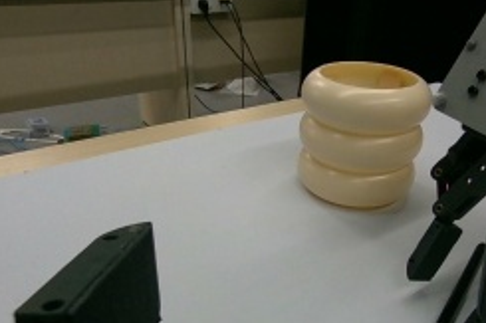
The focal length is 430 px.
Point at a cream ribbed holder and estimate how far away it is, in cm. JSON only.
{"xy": [365, 98], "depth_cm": 30.3}
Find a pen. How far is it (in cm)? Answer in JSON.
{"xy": [447, 316], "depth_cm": 25.3}
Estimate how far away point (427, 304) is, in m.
0.268
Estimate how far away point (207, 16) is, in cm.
160.4
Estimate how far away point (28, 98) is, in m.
1.398
